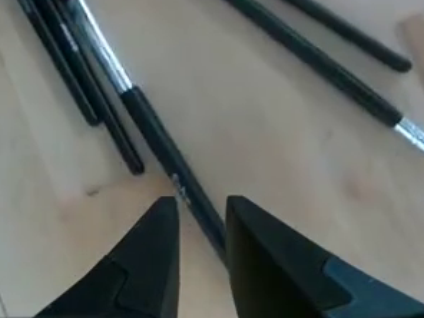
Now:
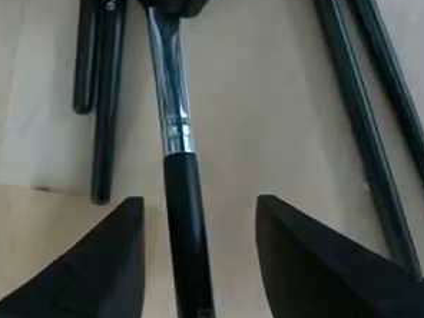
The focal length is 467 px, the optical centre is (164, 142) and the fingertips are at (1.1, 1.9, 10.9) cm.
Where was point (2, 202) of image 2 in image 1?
[74, 213]
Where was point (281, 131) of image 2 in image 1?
[225, 67]
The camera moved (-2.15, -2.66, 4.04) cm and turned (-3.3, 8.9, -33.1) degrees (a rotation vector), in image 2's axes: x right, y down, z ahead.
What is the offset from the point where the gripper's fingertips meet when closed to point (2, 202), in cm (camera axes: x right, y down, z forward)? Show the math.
Match in image 1: (74, 213)
Lens distortion: small
With the camera's turn undone = (74, 213) rotated by (3.3, -8.9, 33.1) degrees = (-18, 106)
Shift in y = 106 - 202 = -96 px
Pixels from centre = 106 - 142 = -36 px
Depth = (focal length * move down - pixels from centre * move ahead) / shift = (467 * (-2.66) - (-36) * 4.04) / (-96) = (-1242.22 - (-145.44)) / (-96) = -1096.78 / (-96) = 11.4 cm
Right of the camera = (x - centre x) * depth / focal length = (2 - 164) * 11.4 / 467 = -4.0 cm
Down from the camera = (y - centre y) * depth / focal length = (202 - 142) * 11.4 / 467 = 1.5 cm
Offset = (right, down, depth) - fingertips = (-4.0, 1.5, 11.4) - (1.1, 1.9, 10.9) = (-5.1, -0.4, 0.5) cm
Is that point where the fingertips would close? no
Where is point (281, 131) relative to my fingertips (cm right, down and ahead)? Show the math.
Match in image 1: (225, 67)
Lens distortion: small
With the camera's turn undone = (225, 67) rotated by (3.3, -8.9, 33.1) degrees = (195, 67)
Shift in x = 195 - 281 = -86 px
Pixels from centre = 195 - 164 = 31 px
Depth = (focal length * move right - pixels from centre * move ahead) / shift = (467 * (-2.15) - 31 * 4.04) / (-86) = (-1004.05 - 125.24) / (-86) = -1129.29 / (-86) = 13.1 cm
Right of the camera = (x - centre x) * depth / focal length = (281 - 164) * 13.1 / 467 = 3.3 cm
Down from the camera = (y - centre y) * depth / focal length = (131 - 142) * 13.1 / 467 = -0.3 cm
Offset = (right, down, depth) - fingertips = (3.3, -0.3, 13.1) - (1.1, 1.9, 10.9) = (2.2, -2.2, 2.2) cm
Is that point where the fingertips would close? no
